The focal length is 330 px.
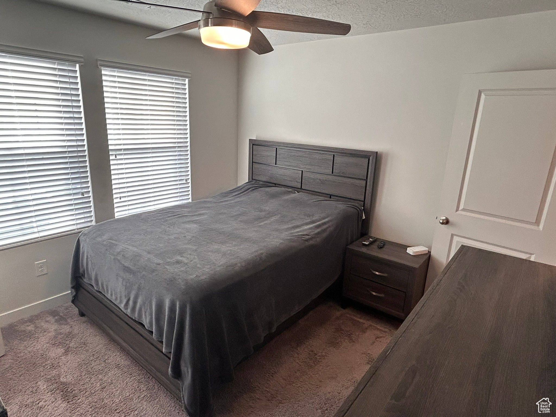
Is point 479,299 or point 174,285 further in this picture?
point 174,285

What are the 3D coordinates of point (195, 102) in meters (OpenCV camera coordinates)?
(-0.91, -1.17, 3.60)

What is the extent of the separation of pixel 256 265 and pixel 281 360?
73 cm

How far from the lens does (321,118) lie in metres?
3.35

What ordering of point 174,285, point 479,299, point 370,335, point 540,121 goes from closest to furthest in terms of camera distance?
point 479,299 < point 174,285 < point 540,121 < point 370,335

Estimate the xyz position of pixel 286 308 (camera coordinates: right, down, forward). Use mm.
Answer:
(60, 682, 2232)

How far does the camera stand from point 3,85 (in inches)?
90.7

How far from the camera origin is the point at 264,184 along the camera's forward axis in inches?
148

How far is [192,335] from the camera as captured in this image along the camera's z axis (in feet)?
5.26

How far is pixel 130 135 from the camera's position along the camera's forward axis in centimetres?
312

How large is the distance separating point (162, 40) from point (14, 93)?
1364 millimetres

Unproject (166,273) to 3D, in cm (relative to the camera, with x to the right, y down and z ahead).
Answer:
(-64, 37, 185)

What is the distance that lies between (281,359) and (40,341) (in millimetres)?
1746

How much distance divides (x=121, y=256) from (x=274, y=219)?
124 cm

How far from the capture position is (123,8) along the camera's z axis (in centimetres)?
248

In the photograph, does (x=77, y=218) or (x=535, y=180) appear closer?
(x=535, y=180)

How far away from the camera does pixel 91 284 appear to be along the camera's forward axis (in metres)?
2.38

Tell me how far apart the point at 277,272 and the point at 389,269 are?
39.8 inches

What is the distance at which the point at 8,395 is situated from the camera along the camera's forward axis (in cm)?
190

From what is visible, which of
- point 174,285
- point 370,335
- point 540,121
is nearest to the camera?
point 174,285

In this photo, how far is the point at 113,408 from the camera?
1.84 m

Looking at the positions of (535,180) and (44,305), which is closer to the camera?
(535,180)

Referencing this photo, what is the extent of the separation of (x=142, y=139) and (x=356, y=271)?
94.6 inches
